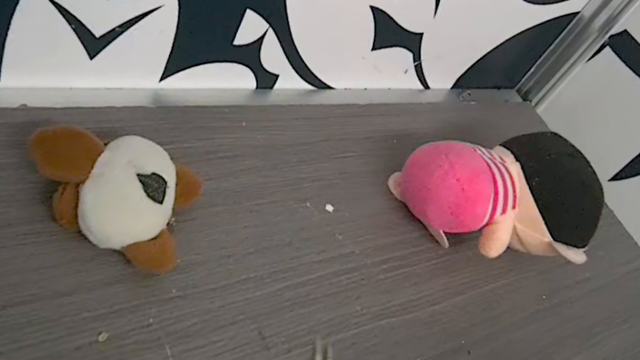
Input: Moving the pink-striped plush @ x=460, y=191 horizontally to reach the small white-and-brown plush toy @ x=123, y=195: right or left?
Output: left
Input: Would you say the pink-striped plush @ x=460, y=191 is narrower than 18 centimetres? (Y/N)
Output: Y
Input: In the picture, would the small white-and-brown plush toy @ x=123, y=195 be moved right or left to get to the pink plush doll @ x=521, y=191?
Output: right
